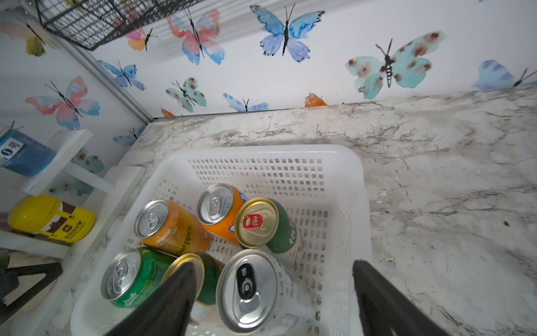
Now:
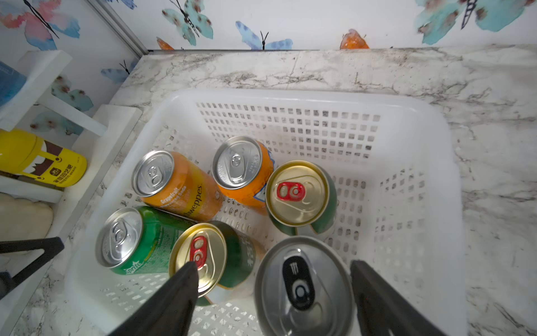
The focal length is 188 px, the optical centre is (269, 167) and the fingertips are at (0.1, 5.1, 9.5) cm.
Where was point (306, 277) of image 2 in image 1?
[251, 276]
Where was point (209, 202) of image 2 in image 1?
[198, 241]
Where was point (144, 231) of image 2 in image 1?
[141, 267]
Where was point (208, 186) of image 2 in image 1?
[197, 227]
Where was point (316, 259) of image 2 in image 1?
[258, 264]
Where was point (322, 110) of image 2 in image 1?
[281, 158]
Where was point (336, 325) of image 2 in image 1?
[267, 307]
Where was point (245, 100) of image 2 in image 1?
[225, 155]
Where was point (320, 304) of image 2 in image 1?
[259, 294]
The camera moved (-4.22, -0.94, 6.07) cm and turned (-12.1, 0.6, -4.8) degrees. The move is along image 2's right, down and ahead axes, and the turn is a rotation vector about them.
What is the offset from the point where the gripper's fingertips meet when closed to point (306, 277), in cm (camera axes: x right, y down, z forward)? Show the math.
Match in image 1: (251, 276)
Lens distortion: small
Corrected for the turn = (251, 276) rotated by (12.1, -0.6, 4.8) degrees = (244, 227)
Shift in x = 244 - 306 = -62 px
Pixels from centre = 244 - 269 = -25 px
Depth = (focal length × move right - pixels from centre × move ahead) / shift = (188 × (-4.22) - (-25) × 6.07) / (-62) = (-793.36 - (-151.75)) / (-62) = -641.61 / (-62) = 10.3 cm
Right of the camera ≈ 2.0 cm
Down from the camera ≈ 5.7 cm
From the fingertips = (right, down, depth) - fingertips = (2.0, 5.7, 10.3) - (0.1, 5.1, 9.5) = (1.9, 0.6, 0.8) cm
If I closed now, would that point be between the fingertips? yes
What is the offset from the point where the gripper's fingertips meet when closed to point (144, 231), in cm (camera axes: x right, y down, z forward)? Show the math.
Match in image 1: (141, 267)
Lens distortion: small, but non-square pixels can throw off triangulation
Depth by eye ≈ 18.3 cm
Right of the camera ≈ -12.2 cm
Down from the camera ≈ 5.9 cm
From the fingertips = (right, down, depth) - fingertips = (-12.2, 5.9, 18.3) - (0.1, 5.1, 9.5) = (-12.3, 0.8, 8.8) cm
If I closed now, would that point be between the fingertips? no
